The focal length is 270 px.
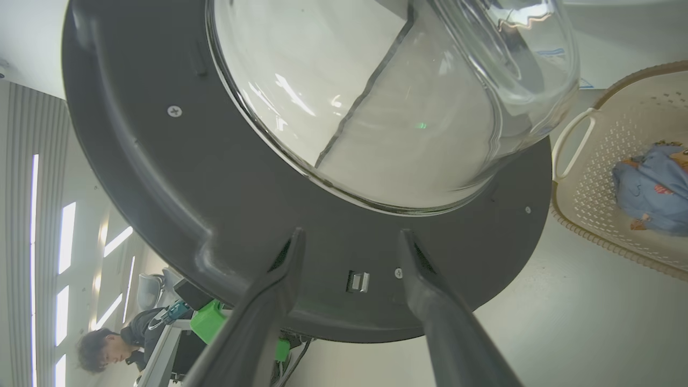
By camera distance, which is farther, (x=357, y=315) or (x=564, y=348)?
(x=564, y=348)

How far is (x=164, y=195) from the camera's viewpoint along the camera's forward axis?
0.398 feet

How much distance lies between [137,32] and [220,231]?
11.2 cm

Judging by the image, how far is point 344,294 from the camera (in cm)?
14.3

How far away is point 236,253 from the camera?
12.7cm

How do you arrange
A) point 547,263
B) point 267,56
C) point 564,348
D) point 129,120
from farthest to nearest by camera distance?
point 547,263, point 564,348, point 267,56, point 129,120

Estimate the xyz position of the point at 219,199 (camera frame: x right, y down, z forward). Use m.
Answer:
(-0.061, 0.003, 0.130)

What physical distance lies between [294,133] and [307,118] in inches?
0.44

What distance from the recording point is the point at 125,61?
0.128m

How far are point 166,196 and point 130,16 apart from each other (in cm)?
9.9

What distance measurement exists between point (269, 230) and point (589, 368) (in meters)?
0.511

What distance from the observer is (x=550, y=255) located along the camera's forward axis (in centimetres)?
46.8

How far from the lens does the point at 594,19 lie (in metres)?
0.356

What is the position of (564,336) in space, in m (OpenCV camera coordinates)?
(0.345, 0.226, 0.411)

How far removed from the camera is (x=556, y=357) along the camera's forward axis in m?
0.410

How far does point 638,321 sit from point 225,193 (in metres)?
0.524

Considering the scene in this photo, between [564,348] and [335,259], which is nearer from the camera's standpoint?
[335,259]

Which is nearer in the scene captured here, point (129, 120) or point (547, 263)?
point (129, 120)

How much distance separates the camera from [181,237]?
0.120 metres

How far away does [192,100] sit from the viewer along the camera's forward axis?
0.452ft

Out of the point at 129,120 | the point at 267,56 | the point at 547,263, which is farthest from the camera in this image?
the point at 547,263

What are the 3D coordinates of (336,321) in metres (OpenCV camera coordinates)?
(-0.004, 0.066, 0.139)

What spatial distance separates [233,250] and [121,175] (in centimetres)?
5.9
